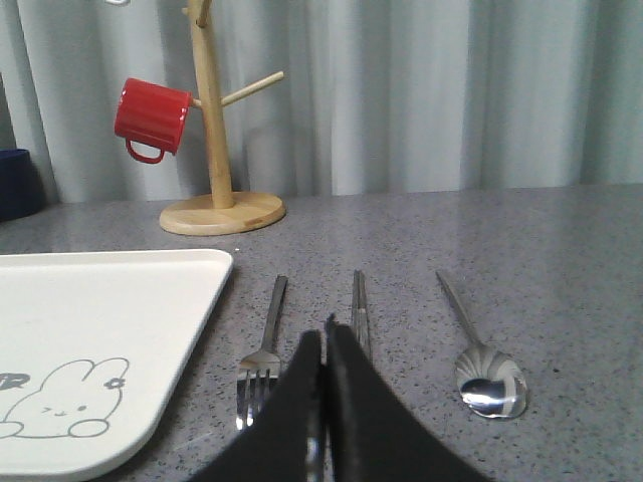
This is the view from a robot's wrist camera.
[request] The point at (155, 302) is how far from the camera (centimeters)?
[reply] 39.4 centimeters
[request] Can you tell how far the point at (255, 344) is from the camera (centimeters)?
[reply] 33.2 centimeters
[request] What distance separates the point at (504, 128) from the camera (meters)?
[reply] 0.656 meters
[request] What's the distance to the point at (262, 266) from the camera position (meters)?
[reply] 0.456 meters
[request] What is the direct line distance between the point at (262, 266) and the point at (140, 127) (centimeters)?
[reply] 20.8 centimeters
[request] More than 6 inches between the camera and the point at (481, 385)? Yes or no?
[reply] Yes
